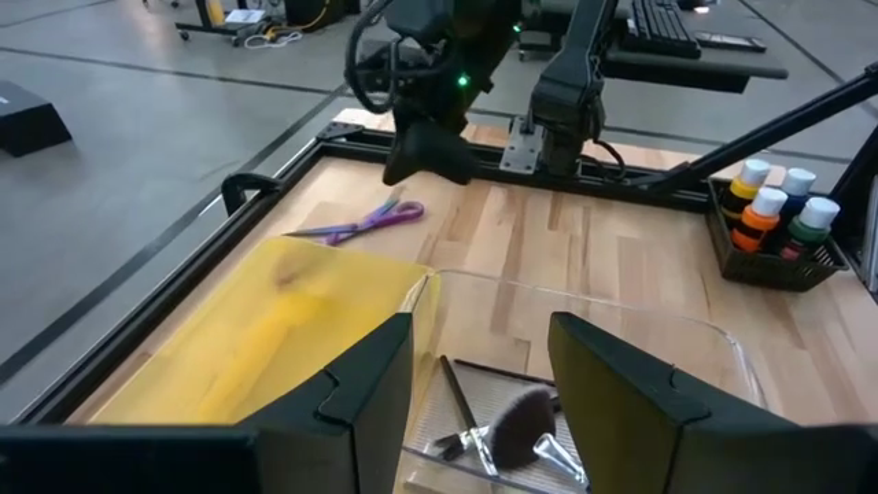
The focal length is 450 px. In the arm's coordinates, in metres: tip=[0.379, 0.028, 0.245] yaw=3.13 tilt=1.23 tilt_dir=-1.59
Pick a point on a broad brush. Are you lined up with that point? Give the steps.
Broad brush: pixel (515, 430)
Where the gripper would land, going straight down: below the image
Gap right in the image ≈ 0.053 m
Gap up in the image ≈ 0.117 m
Image right, in the arm's axes = (cos(yaw), sin(yaw)) = (cos(3.13), sin(3.13)) = (-1.000, 0.012)
Image up, in the arm's axes = (-sin(yaw), cos(yaw)) = (-0.012, -1.000)
Move = gap right × image right + gap up × image up = 0.053 × (-1.000, 0.012) + 0.117 × (-0.012, -1.000) = (-0.054, -0.116) m
New position = tip + move = (0.379, 0.028) + (-0.054, -0.116) = (0.325, -0.088) m
Length of the move = √((-0.054)² + (-0.116)²) = 0.128 m
Lined up (within 0.02 m)? 0.128 ≥ 0.02, so no
